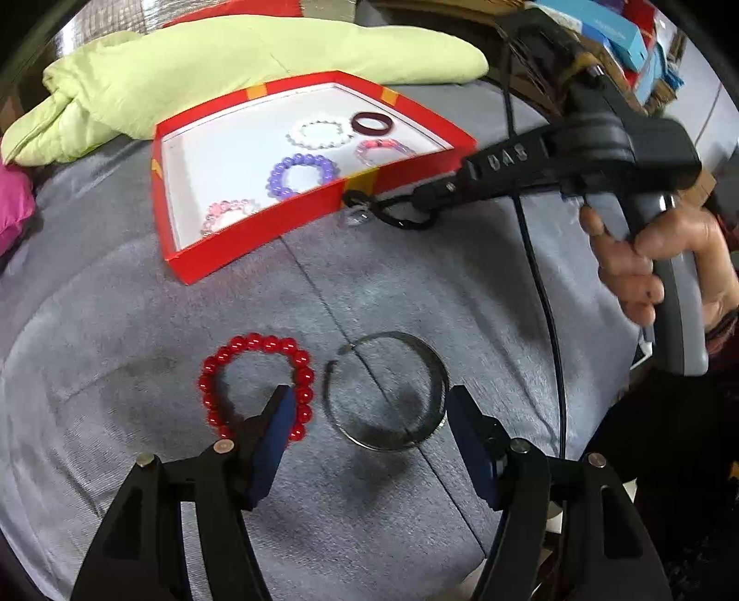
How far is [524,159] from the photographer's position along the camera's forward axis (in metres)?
0.094

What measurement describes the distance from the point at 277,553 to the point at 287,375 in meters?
0.094

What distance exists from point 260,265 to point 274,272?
0.012 meters

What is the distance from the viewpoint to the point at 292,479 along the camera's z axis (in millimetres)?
115

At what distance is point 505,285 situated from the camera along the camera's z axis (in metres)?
0.177

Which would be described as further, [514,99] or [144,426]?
[514,99]

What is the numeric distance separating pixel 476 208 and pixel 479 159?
103 millimetres

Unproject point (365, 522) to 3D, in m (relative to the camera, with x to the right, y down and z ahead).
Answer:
(-0.002, 0.098, 0.110)

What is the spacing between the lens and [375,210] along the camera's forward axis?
19.3cm

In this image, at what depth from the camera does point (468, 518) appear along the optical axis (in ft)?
0.372

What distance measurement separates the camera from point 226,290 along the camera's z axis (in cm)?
15.7

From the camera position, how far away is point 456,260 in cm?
18.0

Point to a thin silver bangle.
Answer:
[386, 391]

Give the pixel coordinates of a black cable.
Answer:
[538, 277]

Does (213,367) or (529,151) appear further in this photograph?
(213,367)

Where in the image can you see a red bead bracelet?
(258, 370)

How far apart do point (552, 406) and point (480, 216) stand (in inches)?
5.93

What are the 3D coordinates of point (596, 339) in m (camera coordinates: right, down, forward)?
(0.182, 0.017, 0.172)

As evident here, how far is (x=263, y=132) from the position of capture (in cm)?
23.6

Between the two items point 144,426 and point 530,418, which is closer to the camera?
point 144,426
